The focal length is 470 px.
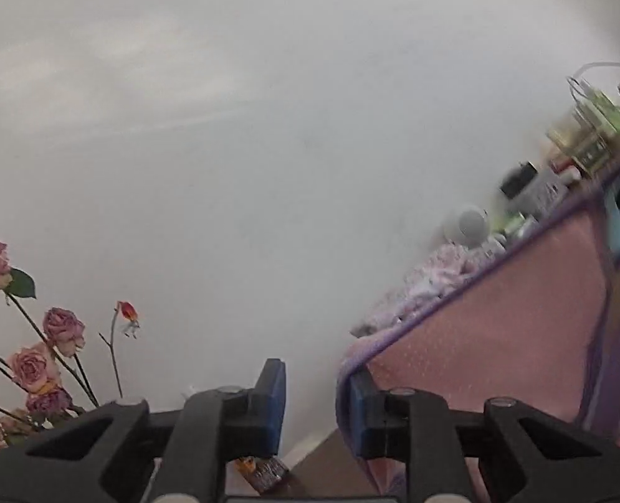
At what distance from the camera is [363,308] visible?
80.8 cm

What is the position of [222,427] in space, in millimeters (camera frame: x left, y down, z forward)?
(19, 37, 93)

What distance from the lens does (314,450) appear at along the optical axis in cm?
69.3

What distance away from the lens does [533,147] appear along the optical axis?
889 mm

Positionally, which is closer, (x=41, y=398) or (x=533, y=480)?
(x=533, y=480)

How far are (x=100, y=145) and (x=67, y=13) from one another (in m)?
0.399

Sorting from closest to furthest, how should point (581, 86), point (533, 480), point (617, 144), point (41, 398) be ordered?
1. point (533, 480)
2. point (41, 398)
3. point (617, 144)
4. point (581, 86)

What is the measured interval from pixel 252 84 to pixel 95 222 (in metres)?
0.404

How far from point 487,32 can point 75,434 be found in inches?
44.16

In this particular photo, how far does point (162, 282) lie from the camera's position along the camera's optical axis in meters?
0.795

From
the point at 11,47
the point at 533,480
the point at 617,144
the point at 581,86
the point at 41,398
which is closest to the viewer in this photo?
the point at 533,480

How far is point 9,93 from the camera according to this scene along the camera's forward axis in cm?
84.6

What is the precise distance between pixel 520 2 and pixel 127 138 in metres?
0.993

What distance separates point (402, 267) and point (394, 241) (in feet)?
0.163

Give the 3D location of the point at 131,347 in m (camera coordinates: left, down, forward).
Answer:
(0.317, 0.169, 0.769)

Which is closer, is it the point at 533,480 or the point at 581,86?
the point at 533,480

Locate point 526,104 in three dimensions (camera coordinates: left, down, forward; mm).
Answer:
(-475, -327, 909)

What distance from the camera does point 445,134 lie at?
881mm

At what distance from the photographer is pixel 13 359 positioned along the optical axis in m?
0.559

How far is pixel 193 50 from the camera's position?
885 millimetres

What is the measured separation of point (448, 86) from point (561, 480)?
0.961 meters

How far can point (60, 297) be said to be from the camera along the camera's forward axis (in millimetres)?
776
